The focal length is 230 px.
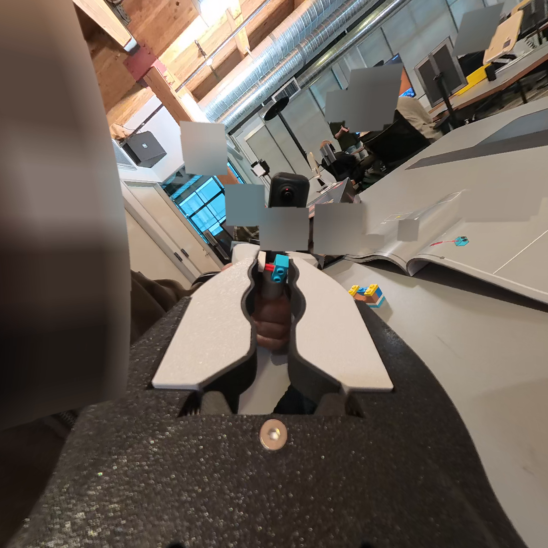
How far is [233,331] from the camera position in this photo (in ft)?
0.261

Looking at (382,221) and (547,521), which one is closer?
(547,521)

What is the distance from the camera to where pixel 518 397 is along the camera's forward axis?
0.395 ft

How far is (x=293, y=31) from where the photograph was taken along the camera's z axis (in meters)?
3.674

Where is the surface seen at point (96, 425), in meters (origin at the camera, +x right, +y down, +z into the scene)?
(-0.042, 0.036, 0.054)

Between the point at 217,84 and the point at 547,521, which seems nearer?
the point at 547,521

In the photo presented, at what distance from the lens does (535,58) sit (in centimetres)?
156.2

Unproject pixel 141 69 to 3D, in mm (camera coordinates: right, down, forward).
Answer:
(-1444, -2227, 2504)

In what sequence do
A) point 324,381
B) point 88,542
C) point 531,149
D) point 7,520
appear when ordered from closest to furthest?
point 88,542 < point 324,381 < point 7,520 < point 531,149

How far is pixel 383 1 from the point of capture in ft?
15.563

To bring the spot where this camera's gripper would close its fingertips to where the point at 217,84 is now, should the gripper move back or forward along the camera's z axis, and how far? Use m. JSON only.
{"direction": "forward", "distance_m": 3.796}

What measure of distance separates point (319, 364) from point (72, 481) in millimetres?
60

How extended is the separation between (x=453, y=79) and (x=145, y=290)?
7.330 feet

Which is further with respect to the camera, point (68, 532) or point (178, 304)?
point (178, 304)

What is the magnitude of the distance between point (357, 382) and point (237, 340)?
3.9cm

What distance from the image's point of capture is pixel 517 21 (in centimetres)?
175.7

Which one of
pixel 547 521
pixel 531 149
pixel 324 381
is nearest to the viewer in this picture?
pixel 324 381

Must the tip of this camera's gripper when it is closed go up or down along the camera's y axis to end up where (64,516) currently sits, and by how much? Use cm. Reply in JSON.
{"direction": "down", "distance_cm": 5.1}

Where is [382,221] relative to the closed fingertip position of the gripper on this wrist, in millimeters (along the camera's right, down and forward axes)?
(206, -91, 291)

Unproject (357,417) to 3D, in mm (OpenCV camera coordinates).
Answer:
(22, 38, 60)

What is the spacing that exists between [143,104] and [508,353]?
4802 mm

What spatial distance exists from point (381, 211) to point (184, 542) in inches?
21.10

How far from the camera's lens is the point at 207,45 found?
352.6cm

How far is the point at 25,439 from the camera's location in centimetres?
18.0

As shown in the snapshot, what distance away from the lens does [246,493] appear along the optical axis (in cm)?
4.2

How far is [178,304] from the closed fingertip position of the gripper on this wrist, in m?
0.069

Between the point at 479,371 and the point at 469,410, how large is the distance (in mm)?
26
